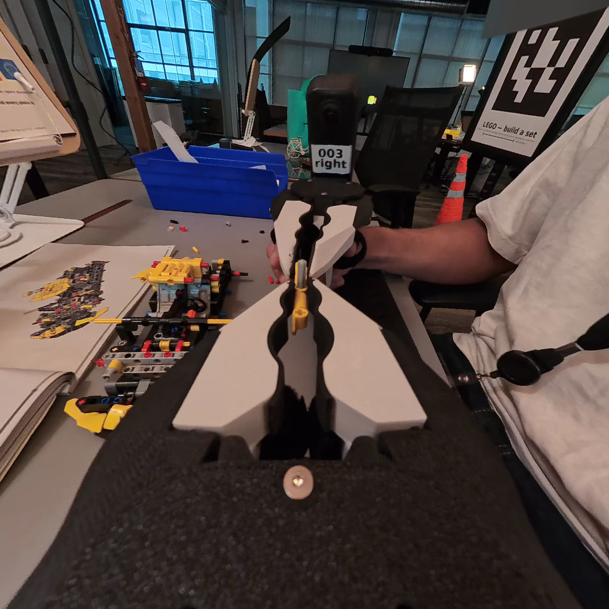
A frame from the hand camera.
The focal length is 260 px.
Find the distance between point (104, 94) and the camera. 4413 mm
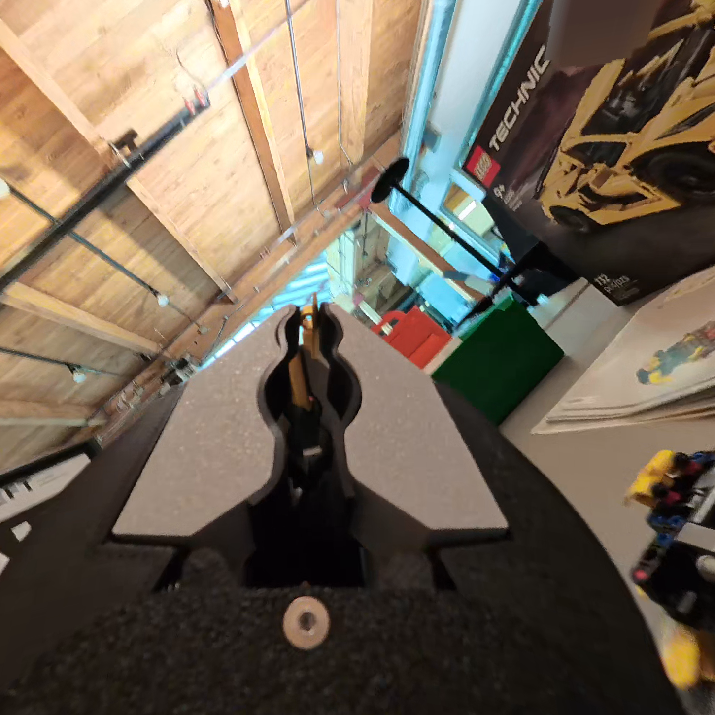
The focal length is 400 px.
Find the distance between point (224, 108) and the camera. 3295 mm
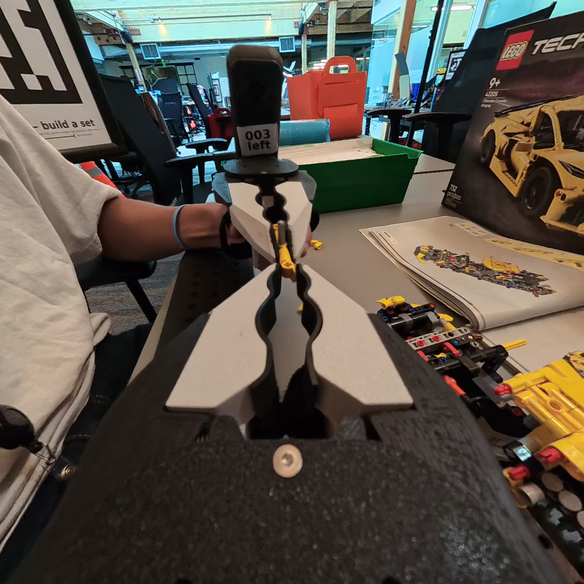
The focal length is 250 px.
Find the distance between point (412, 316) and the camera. 241 mm
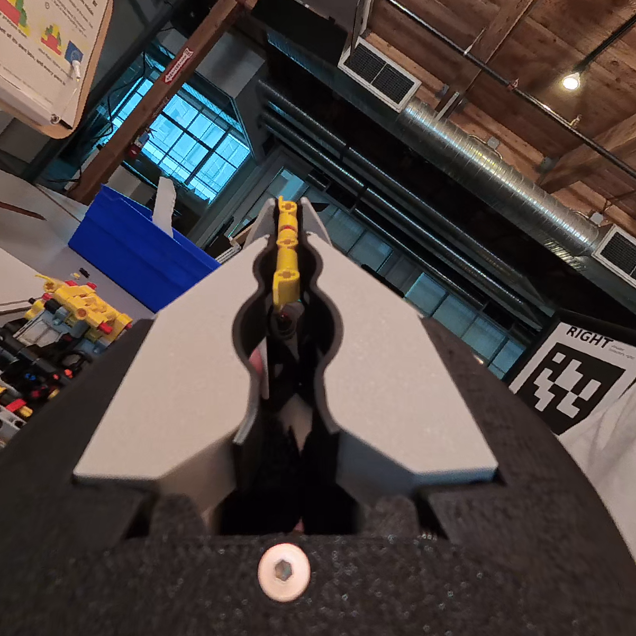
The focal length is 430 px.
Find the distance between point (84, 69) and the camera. 507 mm
